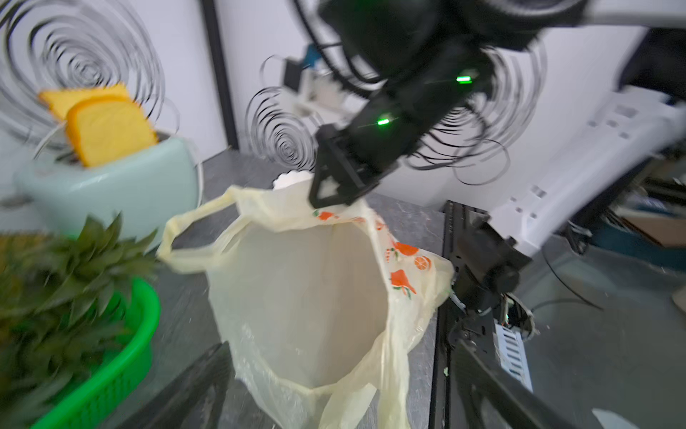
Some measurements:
The pineapple at <69, 270> and the green basket at <108, 378> differ in distance from the gripper's fingertips, and the closer object is the green basket.
Vertical direction of the mint toaster at <112, 193> from the green basket at <108, 378> in the frame: up
Direction to move the gripper sideways, toward the mint toaster at <112, 193>: left.
Judged by distance to the camera, the pineapple at <69, 270> versus the mint toaster at <112, 193> is closer.
